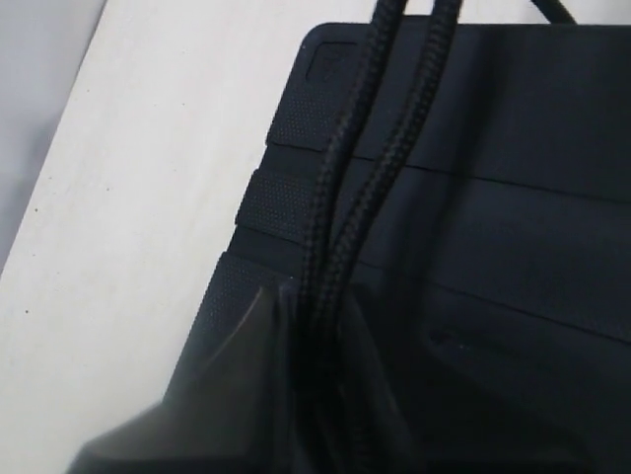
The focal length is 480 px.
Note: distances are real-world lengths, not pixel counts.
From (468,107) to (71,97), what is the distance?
0.33 metres

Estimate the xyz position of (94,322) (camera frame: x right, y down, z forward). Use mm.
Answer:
(-136, 67, 304)

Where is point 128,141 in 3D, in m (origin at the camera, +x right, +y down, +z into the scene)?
(-0.129, -0.051, 0.339)

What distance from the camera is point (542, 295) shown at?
0.14m

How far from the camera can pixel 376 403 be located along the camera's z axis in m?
0.07

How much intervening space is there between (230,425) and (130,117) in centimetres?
32.3

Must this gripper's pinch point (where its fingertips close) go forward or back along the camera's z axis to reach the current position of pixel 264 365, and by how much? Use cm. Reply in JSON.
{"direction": "back", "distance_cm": 4.0}

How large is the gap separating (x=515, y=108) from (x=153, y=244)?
22.4 cm

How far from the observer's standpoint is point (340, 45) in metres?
0.20

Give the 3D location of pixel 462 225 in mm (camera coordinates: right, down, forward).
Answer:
(48, 4, 155)

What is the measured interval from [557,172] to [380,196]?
0.06 m

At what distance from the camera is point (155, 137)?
0.33 metres

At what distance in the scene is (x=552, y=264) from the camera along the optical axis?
0.458 feet

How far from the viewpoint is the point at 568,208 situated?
5.59 inches

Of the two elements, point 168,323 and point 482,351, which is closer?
point 482,351

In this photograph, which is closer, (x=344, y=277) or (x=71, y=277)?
(x=344, y=277)

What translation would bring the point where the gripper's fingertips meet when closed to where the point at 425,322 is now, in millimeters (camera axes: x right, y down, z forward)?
(33, 2, 33)

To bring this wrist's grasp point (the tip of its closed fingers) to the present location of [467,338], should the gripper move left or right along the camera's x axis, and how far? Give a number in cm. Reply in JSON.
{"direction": "right", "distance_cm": 4.4}

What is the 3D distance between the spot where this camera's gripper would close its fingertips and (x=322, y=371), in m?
0.008

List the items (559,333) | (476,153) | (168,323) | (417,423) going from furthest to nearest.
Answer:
(168,323), (476,153), (559,333), (417,423)

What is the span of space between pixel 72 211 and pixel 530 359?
1.025ft

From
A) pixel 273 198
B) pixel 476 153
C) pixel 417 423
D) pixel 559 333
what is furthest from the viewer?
pixel 273 198

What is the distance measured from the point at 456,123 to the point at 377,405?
12.1 centimetres

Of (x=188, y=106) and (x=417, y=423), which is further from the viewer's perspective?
(x=188, y=106)

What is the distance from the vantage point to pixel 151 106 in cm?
34.0

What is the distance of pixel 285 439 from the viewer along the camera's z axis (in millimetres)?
88

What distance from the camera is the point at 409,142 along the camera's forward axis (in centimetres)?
11.7
